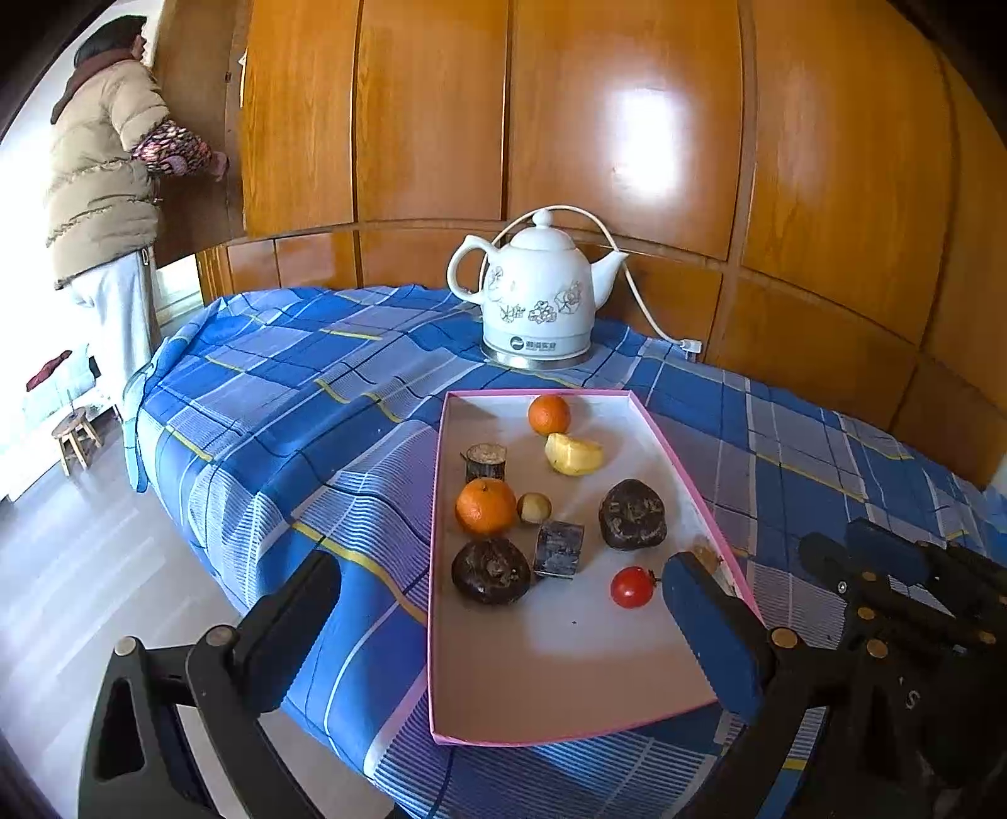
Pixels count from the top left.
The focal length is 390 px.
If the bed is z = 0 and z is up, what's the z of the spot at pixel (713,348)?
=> Its height is 0.015 m.
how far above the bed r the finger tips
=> The drop is 0.104 m.
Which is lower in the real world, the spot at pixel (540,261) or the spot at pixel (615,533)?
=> It's the spot at pixel (615,533).
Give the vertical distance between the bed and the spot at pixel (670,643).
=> It's 0.000 m up.
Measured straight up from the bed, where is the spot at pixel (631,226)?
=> It's 0.180 m up.
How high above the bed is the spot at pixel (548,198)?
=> It's 0.209 m up.
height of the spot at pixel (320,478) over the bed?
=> Its height is 0.000 m.
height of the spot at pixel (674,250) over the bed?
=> It's 0.156 m up.
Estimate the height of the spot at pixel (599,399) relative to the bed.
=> Its height is 0.021 m.
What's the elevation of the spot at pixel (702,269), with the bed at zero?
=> It's 0.136 m up.
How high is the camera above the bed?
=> The camera is at 0.209 m.
